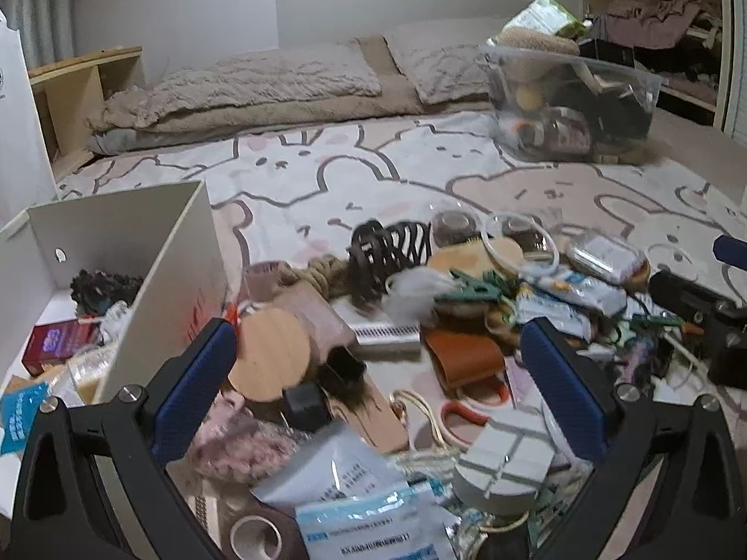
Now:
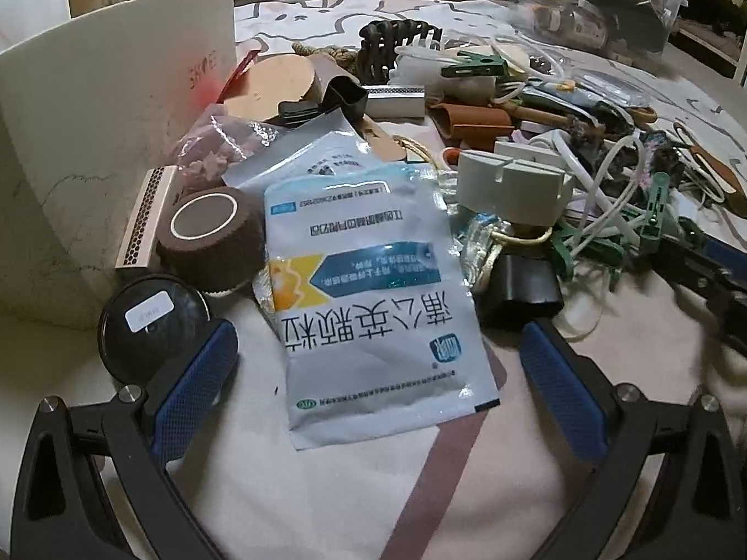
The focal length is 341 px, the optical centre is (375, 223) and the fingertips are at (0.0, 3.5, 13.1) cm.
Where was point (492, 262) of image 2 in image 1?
[479, 545]
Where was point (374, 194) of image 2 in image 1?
[386, 523]
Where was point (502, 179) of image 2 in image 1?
[489, 497]
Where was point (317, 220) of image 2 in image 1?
[345, 544]
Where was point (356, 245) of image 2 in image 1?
[376, 559]
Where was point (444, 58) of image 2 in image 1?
[437, 281]
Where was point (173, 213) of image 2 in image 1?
[228, 532]
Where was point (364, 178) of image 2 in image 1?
[375, 504]
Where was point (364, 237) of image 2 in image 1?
[382, 553]
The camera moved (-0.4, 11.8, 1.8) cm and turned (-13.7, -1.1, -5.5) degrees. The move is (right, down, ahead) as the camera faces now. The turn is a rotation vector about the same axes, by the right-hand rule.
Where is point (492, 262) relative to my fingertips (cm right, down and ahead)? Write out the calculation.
Match in image 1: (479, 545)
Lens distortion: too large to triangulate
Depth ≈ 11.6 cm
Right of the camera ≈ 4.2 cm
Down from the camera ≈ 1.4 cm
From the fingertips = (right, down, depth) − fingertips = (4.2, 1.4, 11.6) − (0.0, 3.5, 13.1) = (4.2, -2.1, -1.5) cm
Between the fingers? no
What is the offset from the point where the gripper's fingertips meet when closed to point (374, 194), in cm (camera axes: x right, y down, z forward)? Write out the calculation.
Match in image 1: (386, 523)
Lens distortion: too large to triangulate
Depth ≈ 12.2 cm
Right of the camera = (x − centre x) × depth / focal length = (374 − 375) × 12.2 / 341 = 0.0 cm
Down from the camera = (y − centre y) × depth / focal length = (194 − 223) × 12.2 / 341 = -1.0 cm
From the fingertips = (right, down, depth) − fingertips = (0.0, -1.0, 12.2) − (0.0, 3.5, 13.1) = (0.0, -4.5, -0.9) cm
Between the fingers? no
